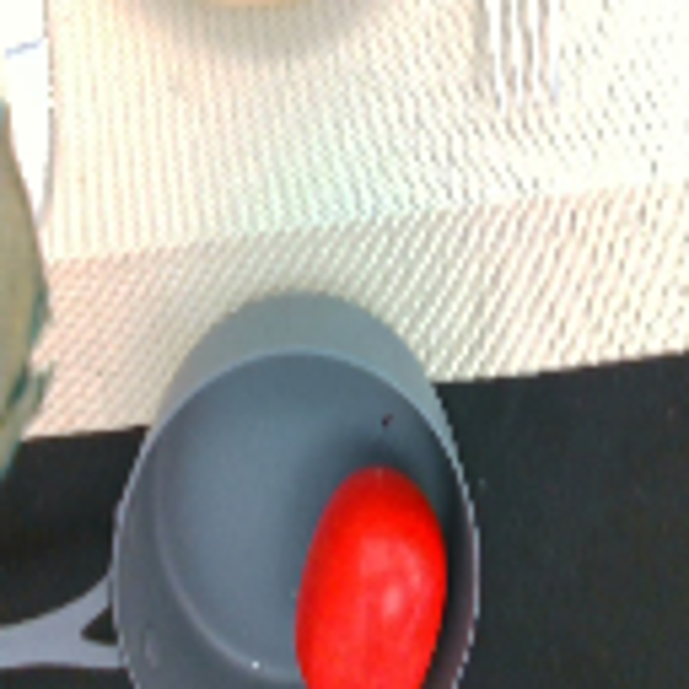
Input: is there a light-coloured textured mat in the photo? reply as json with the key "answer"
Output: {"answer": "yes"}
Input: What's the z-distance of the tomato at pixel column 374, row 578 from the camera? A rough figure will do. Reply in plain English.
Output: The camera sees the tomato at pixel column 374, row 578 at a depth of 208 millimeters.
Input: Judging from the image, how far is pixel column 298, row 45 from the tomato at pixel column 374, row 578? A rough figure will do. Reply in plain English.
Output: The estimated distance from the tomato at pixel column 374, row 578 to pixel column 298, row 45 is 126 millimeters.
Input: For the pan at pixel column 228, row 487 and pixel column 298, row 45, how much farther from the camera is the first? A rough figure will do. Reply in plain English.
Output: Along the optical axis, the pan at pixel column 228, row 487 is offset behind pixel column 298, row 45 by 32 millimeters.
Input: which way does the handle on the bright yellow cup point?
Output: the cup is actually grey, and its handle points to the left.
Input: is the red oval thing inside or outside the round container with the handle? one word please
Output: inside
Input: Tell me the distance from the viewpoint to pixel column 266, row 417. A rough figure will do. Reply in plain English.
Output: The z-distance from the camera to pixel column 266, row 417 is 225 millimeters.
